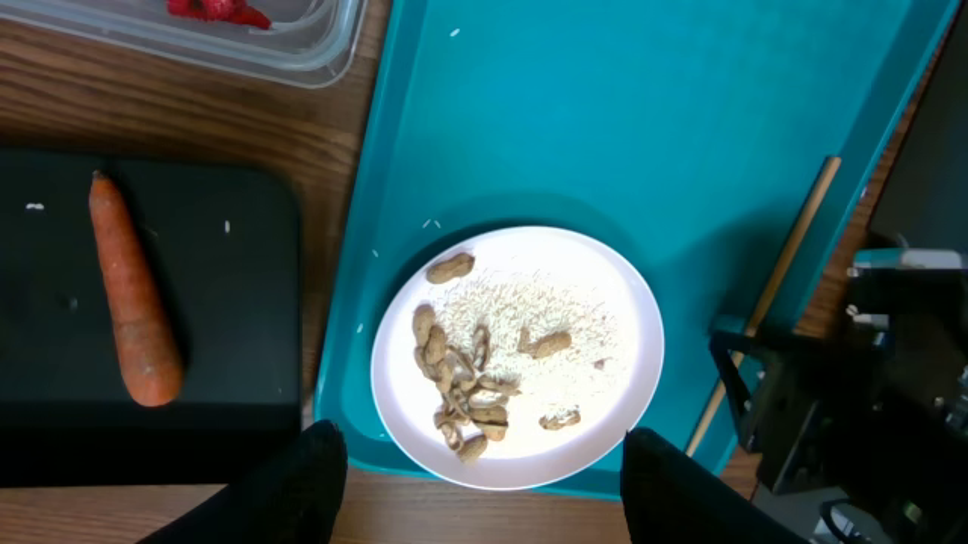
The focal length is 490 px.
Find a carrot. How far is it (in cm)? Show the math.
Position in the image: (148, 360)
Opposite edges: (91, 185), (163, 403)
Span in pixels = √((163 − 91)² + (403 − 185)²) = 230 px
Real span ≈ 12.3 cm
Distance = focal length × real span ÷ span in pixels = 490 × 12.3 ÷ 230 = 26.2 cm
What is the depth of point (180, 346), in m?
0.290
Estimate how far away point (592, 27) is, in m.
0.268
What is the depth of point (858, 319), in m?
0.240
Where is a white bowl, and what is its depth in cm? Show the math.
Position in the image: (569, 256)
Opposite edges: (372, 358), (661, 358)
Span in pixels = 661 − 372 = 289 px
Real span ≈ 19.0 cm
Distance = focal length × real span ÷ span in pixels = 490 × 19.0 ÷ 289 = 32.2 cm
